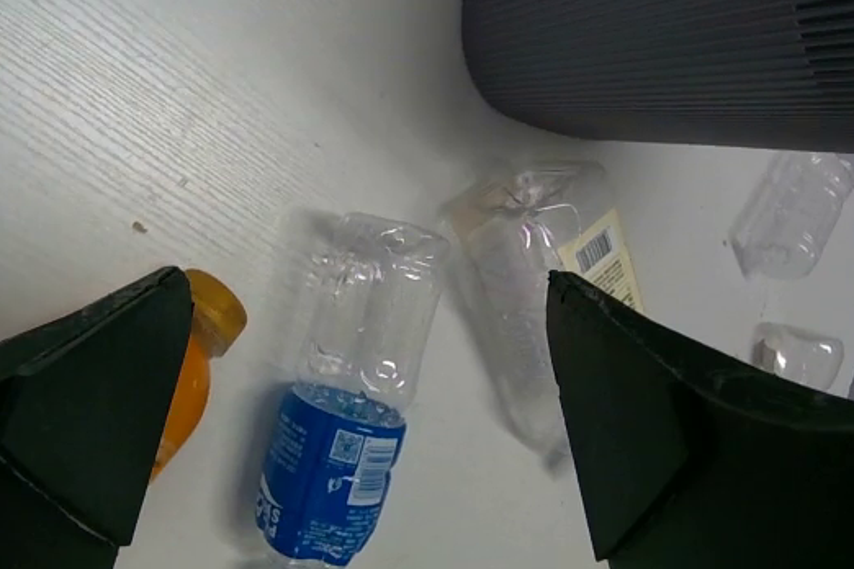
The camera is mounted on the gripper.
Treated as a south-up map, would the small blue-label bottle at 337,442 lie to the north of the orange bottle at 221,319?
Yes.
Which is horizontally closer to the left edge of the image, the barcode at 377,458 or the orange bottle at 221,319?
The orange bottle.
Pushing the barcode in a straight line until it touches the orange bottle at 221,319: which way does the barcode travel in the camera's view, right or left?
Left.
